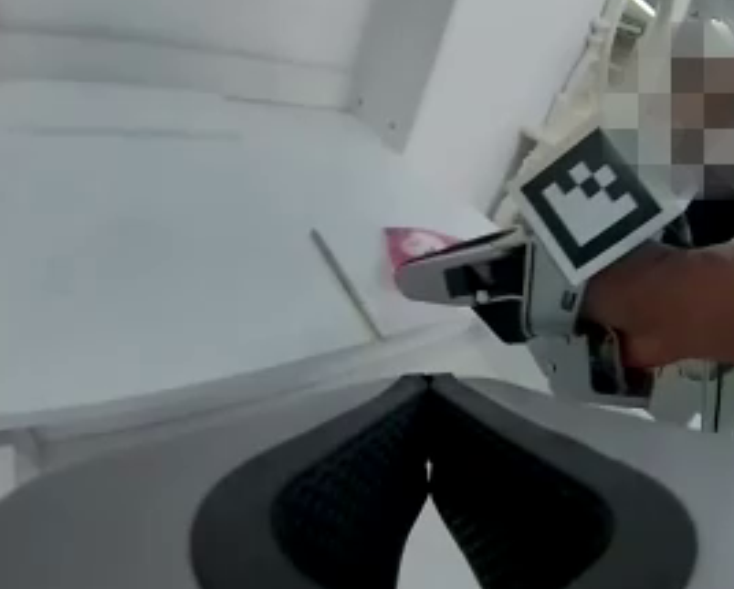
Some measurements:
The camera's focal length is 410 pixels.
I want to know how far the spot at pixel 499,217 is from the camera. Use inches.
Estimated at 56.2 in.
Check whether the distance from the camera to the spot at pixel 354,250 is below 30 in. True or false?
True
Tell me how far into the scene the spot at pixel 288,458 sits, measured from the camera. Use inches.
The spot at pixel 288,458 sits about 3.0 in away.
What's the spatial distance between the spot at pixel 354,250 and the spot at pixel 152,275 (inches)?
roughly 7.9 in
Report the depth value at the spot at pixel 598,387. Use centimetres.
Maybe 22.8 cm.
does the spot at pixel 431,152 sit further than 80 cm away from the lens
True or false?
True
